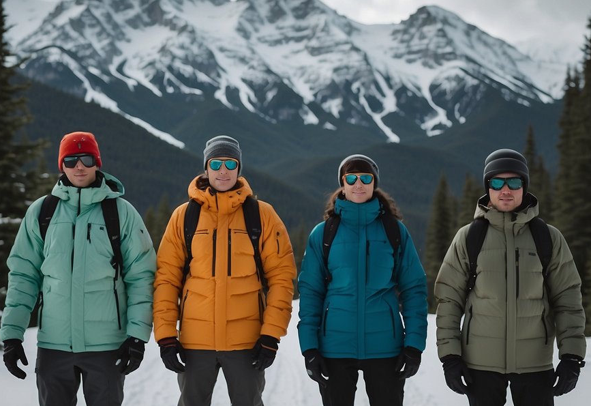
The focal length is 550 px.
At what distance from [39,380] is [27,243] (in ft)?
3.24

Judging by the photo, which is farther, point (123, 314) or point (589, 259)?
point (589, 259)

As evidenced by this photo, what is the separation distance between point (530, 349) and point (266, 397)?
4.31 metres

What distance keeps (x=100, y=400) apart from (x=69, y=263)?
1009 millimetres

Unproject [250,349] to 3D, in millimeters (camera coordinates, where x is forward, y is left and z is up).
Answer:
(4034, 333, -1075)

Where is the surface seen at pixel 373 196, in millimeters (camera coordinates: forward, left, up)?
(4246, -592, 48)

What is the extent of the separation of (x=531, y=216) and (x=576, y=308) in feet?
2.23

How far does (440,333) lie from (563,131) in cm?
3962

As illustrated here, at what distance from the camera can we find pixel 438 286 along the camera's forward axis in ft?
13.3

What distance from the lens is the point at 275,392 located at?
24.9 feet

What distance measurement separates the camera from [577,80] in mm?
40837

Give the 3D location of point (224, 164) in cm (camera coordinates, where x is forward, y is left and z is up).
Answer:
(417, 54, 30)

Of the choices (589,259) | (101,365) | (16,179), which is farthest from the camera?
(589,259)

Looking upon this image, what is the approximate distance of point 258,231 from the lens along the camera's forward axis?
4.09 m

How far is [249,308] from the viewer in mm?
4034

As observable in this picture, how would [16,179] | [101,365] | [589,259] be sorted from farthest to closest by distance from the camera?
1. [589,259]
2. [16,179]
3. [101,365]

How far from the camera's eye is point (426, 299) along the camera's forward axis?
409cm

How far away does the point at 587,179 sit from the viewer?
32.3m

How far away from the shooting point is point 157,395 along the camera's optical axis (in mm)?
7100

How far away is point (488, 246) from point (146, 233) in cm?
253

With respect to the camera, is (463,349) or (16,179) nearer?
(463,349)

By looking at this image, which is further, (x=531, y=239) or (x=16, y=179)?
(x=16, y=179)

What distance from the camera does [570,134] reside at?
36351 mm
